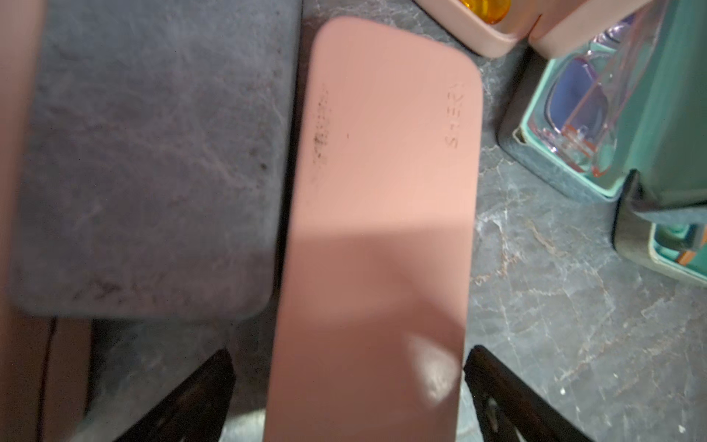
Of the spot at pixel [342, 123] and the spot at pixel [579, 102], the camera is closer to the spot at pixel [342, 123].
Ranking the spot at pixel [133, 252] and the spot at pixel [488, 259] by depth, the farther comes out as the spot at pixel [488, 259].
The camera sees the spot at pixel [531, 179] at a depth of 13.8 cm.
